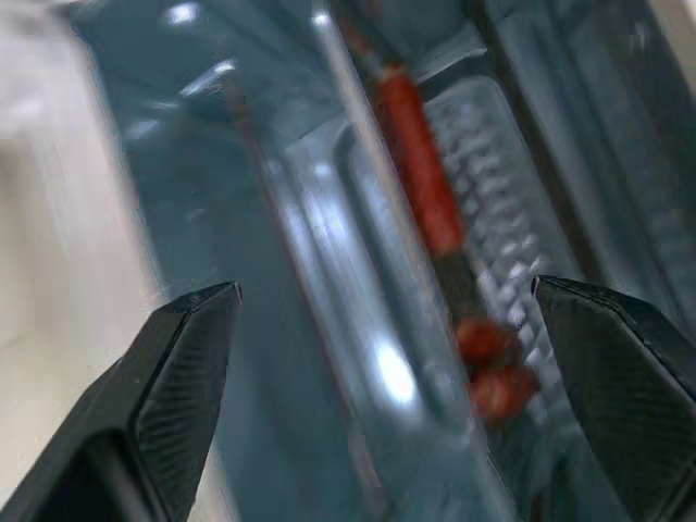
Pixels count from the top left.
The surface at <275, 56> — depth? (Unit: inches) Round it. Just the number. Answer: 8
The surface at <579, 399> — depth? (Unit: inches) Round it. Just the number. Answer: 3
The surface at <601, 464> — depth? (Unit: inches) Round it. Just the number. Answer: 3
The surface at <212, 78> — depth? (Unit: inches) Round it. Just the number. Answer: 8
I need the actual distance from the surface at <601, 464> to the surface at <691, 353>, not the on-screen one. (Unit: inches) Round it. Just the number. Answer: 1
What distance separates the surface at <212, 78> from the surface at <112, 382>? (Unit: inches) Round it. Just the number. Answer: 7
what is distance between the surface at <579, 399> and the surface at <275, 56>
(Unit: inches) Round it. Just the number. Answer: 8
